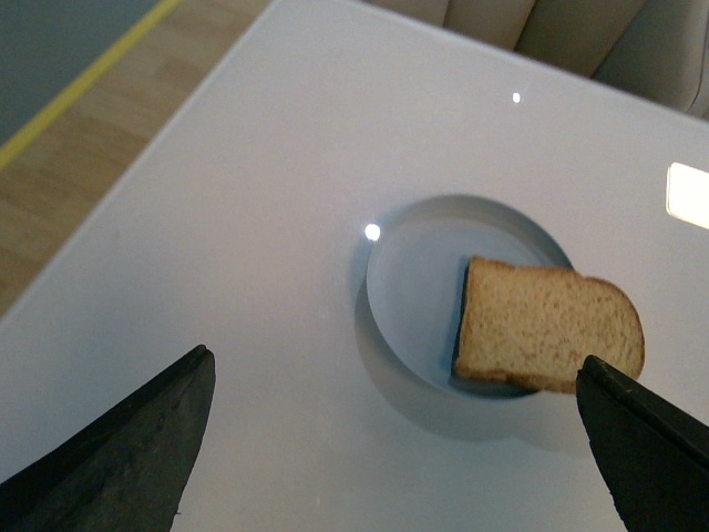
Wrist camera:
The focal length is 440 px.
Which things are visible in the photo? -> A slice of bread, a round plate, a white table, part of the floor and two dark gripper fingers are visible.
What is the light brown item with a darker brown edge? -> It is a slice of bread.
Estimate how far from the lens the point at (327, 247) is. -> 42 cm.
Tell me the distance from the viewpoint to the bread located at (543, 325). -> 36 cm.
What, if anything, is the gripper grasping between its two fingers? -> Nothing; the fingers are apart.
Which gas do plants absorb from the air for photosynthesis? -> Carbon dioxide
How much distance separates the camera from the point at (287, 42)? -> 57 cm.
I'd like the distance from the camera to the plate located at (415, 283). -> 41 cm.
